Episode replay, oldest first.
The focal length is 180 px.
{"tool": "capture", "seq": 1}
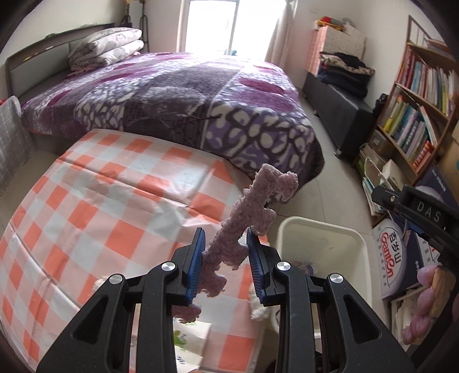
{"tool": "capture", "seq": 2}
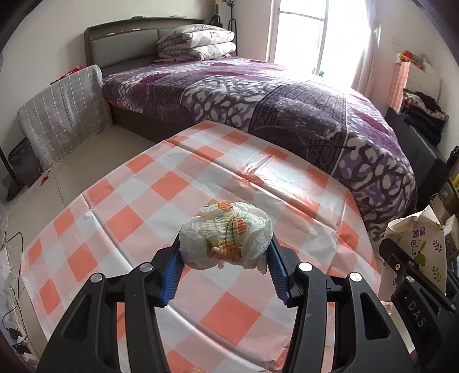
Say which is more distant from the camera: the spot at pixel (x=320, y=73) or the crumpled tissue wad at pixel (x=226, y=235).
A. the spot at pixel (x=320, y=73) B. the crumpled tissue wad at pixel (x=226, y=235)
A.

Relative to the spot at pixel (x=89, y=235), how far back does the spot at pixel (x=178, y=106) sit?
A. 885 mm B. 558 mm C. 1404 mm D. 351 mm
D.

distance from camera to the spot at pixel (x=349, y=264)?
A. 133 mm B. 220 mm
B.

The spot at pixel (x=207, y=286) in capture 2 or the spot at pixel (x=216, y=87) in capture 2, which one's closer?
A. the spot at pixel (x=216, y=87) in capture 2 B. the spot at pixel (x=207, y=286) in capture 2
B.

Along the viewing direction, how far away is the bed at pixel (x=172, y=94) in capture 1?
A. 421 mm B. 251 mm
A.

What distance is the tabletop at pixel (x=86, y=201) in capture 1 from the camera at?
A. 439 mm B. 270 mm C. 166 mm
B.

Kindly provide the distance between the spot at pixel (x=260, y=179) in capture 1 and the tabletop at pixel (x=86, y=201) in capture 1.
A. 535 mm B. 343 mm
B.

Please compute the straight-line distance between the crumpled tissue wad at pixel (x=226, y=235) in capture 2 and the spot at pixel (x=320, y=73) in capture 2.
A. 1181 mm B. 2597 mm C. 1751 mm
B.

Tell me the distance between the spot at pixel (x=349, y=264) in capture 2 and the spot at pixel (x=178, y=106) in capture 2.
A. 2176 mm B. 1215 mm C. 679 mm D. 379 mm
C.

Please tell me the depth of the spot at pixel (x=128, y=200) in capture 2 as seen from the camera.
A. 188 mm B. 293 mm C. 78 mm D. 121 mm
B.

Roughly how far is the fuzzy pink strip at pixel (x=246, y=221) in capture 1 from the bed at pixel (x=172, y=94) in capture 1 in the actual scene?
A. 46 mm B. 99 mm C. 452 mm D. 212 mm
C.

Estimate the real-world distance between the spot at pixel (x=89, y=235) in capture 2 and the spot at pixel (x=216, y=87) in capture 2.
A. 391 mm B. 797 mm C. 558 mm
C.

